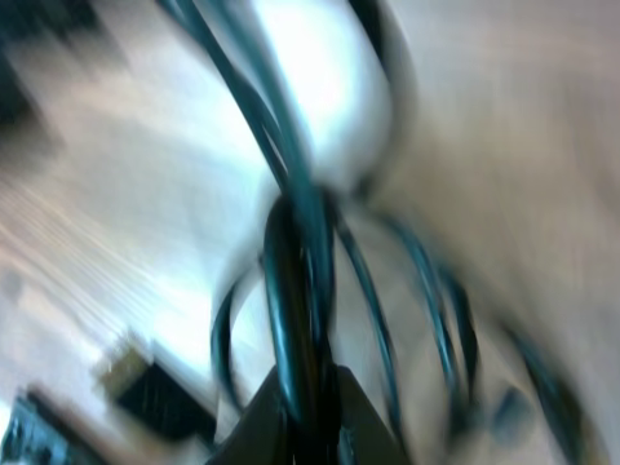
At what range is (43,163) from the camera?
1.639ft

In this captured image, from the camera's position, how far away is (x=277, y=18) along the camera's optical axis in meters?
0.35

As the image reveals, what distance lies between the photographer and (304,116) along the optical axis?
1.121 feet

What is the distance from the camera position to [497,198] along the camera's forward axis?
0.907ft

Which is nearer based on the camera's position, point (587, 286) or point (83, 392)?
point (587, 286)

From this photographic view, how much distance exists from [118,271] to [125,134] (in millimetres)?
143

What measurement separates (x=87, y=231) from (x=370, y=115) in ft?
1.11

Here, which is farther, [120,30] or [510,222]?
[120,30]

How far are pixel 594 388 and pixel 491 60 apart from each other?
0.22 meters

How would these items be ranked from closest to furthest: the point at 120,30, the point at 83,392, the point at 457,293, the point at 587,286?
the point at 587,286 → the point at 457,293 → the point at 120,30 → the point at 83,392

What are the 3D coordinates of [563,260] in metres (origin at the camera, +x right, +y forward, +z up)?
(0.160, 0.260, -0.018)

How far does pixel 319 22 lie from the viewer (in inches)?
13.16

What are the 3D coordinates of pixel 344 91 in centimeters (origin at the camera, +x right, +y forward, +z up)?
(2.7, 32.5, 11.0)

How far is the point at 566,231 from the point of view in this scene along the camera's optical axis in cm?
25.9

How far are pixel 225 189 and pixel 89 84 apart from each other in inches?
8.81

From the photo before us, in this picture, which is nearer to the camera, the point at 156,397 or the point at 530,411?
the point at 530,411

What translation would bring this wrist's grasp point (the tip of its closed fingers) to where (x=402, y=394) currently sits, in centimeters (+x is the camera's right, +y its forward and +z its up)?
(6.7, 21.3, -8.5)

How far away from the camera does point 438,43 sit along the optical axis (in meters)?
0.29

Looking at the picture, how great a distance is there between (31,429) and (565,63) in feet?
2.03

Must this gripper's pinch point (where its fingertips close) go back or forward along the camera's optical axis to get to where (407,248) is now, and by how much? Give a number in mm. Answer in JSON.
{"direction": "forward", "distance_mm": 210}

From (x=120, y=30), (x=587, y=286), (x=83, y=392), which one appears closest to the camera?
(x=587, y=286)

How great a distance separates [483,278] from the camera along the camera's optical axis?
0.923ft

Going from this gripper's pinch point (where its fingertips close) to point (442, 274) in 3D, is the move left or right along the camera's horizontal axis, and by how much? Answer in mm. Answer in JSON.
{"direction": "right", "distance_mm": 92}

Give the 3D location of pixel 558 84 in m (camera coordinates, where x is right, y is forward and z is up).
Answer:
(0.157, 0.260, 0.093)

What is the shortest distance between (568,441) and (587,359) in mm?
54

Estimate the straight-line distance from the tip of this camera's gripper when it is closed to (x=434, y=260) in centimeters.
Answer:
22.0

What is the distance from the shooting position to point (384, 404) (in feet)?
1.03
